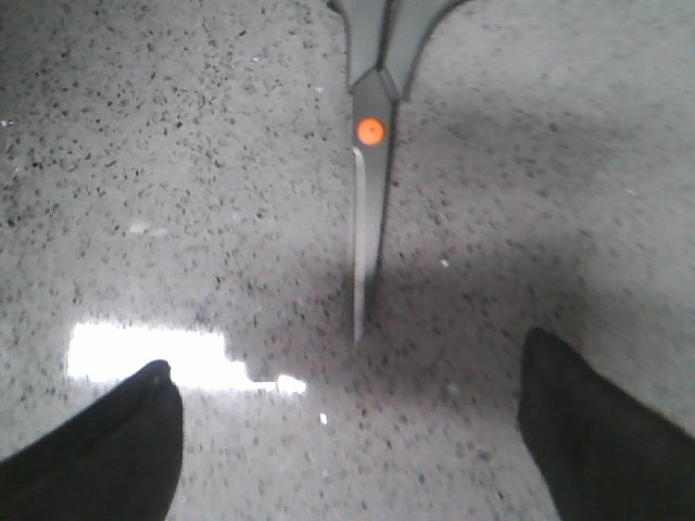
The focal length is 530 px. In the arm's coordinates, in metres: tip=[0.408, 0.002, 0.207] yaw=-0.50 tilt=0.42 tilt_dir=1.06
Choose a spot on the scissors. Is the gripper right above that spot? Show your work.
Scissors: pixel (387, 32)
Spot straight below the gripper: (354, 344)
Offset right in the picture ≈ 0.015 m
Offset up in the picture ≈ 0.121 m
Picture right, in the arm's axes = (cos(yaw), sin(yaw)) = (cos(-0.50), sin(-0.50)) = (0.878, -0.479)
Picture up, in the arm's axes = (-sin(yaw), cos(yaw)) = (0.479, 0.878)
Move = offset right * picture right + offset up * picture up = 0.015 * (0.878, -0.479) + 0.121 * (0.479, 0.878) = (0.071, 0.099) m
Goal = tip + move = (0.408, 0.002) + (0.071, 0.099) = (0.479, 0.101) m
Length of the move = sqrt(0.071^2 + 0.099^2) = 0.122 m
Lined up (within 0.02 m)? 0.122 >= 0.02, so no
